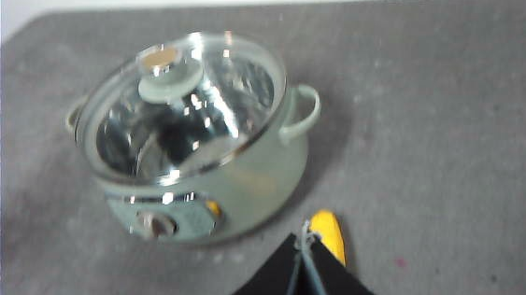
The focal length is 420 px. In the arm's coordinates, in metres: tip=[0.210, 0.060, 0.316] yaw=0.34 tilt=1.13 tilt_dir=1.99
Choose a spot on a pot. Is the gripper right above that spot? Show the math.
Pot: pixel (253, 181)
Spot straight below the gripper: below the picture
Offset right in the picture ≈ -0.086 m
Offset up in the picture ≈ 0.212 m
Picture right, in the arm's axes = (cos(yaw), sin(yaw)) = (cos(0.34), sin(0.34)) = (0.943, 0.333)
Picture up, in the arm's axes = (-sin(yaw), cos(yaw)) = (-0.333, 0.943)
Move = offset right × picture right + offset up × picture up = -0.086 × (0.943, 0.333) + 0.212 × (-0.333, 0.943) = (-0.152, 0.171) m
Goal = tip + move = (0.210, 0.060) + (-0.152, 0.171) = (0.058, 0.231) m
Distance to move = √((-0.152)² + 0.171²) = 0.229 m
Lined up (within 0.02 m)? 0.229 ≥ 0.02, so no
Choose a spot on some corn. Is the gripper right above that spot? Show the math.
Corn: pixel (329, 233)
Spot straight below the gripper: below the picture
Offset right in the picture ≈ -0.018 m
Offset up in the picture ≈ 0.180 m
Picture right, in the arm's axes = (cos(yaw), sin(yaw)) = (cos(0.34), sin(0.34)) = (0.943, 0.333)
Picture up, in the arm's axes = (-sin(yaw), cos(yaw)) = (-0.333, 0.943)
Move = offset right × picture right + offset up × picture up = -0.018 × (0.943, 0.333) + 0.180 × (-0.333, 0.943) = (-0.077, 0.164) m
Goal = tip + move = (0.210, 0.060) + (-0.077, 0.164) = (0.133, 0.224) m
Distance to move = √((-0.077)² + 0.164²) = 0.181 m
Lined up (within 0.02 m)? 0.181 ≥ 0.02, so no
